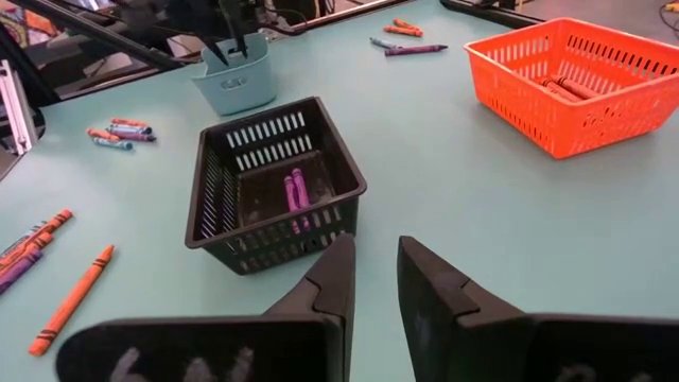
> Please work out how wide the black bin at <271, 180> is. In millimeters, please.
110 millimeters
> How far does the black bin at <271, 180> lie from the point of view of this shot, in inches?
12.7 inches
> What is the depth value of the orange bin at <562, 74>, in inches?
14.1 inches
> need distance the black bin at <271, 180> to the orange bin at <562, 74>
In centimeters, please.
31.6 centimeters
